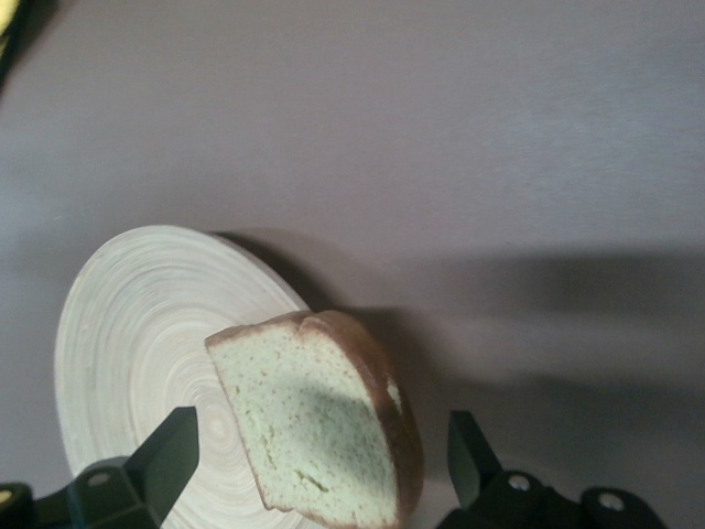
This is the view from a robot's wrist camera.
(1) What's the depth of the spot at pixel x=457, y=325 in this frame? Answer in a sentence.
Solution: I'd estimate 22.7 centimeters.
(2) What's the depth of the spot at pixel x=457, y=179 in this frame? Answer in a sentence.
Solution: I'd estimate 21.8 centimeters.
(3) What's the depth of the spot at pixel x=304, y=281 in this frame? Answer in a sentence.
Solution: I'd estimate 27.3 centimeters.
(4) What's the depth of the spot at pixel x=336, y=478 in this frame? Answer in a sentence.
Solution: I'd estimate 20.7 centimeters.
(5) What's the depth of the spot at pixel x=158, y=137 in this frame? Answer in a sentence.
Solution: I'd estimate 32.5 centimeters.
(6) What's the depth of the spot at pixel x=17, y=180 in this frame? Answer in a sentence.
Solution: I'd estimate 43.5 centimeters.
